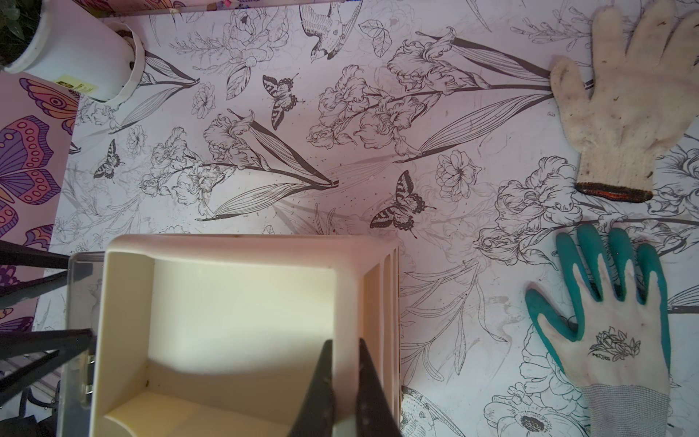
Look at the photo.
**Question:** Where along the depth axis is the spot at x=605, y=258, counting from the camera? Tell me briefly.
**Answer:** Looks like 10.3 inches.

**Question:** From this vantage point, how far off is the spot at x=314, y=417? Answer in a sentence.
**Answer:** That's 2.4 inches.

**Question:** what is distance of the spot at x=135, y=240 to the camera
Answer in a sentence.
**Answer:** The spot at x=135, y=240 sits about 4.7 inches away.

**Question:** Estimate the camera's range to the spot at x=320, y=153. Answer in a sentence.
**Answer:** It's roughly 15.3 inches from the lens.

